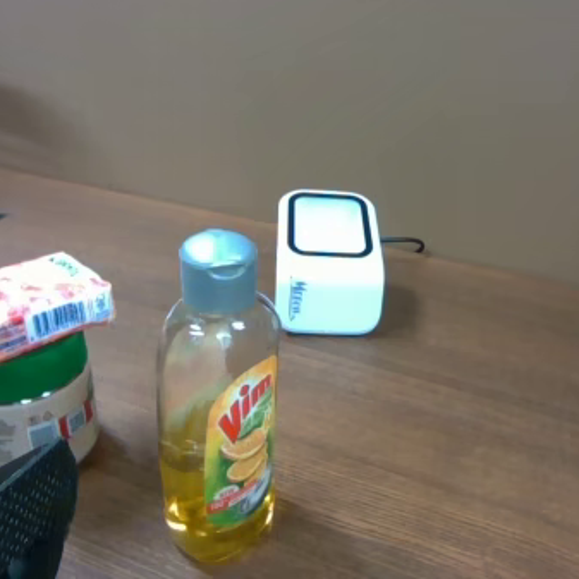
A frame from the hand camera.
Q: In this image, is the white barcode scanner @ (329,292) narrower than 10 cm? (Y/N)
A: Y
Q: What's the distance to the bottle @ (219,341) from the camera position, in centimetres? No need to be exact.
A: 23
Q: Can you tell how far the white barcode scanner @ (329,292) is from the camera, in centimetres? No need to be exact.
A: 45
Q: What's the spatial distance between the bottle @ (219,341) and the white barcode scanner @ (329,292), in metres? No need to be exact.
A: 0.23
